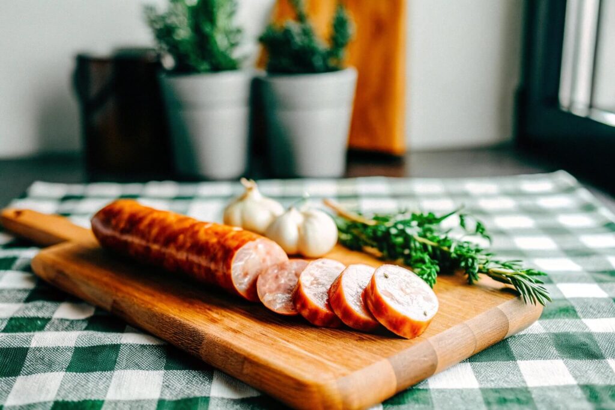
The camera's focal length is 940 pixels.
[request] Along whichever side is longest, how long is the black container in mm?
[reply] 143 mm.
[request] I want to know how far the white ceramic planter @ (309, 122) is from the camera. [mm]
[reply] 1001 mm.
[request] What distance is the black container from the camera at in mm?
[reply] 1041 mm.
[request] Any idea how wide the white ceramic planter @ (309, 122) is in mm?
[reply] 109 mm.
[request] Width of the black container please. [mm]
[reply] 93 mm.
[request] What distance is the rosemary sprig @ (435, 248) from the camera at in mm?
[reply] 681 mm.
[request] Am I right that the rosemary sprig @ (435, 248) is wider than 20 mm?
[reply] Yes.
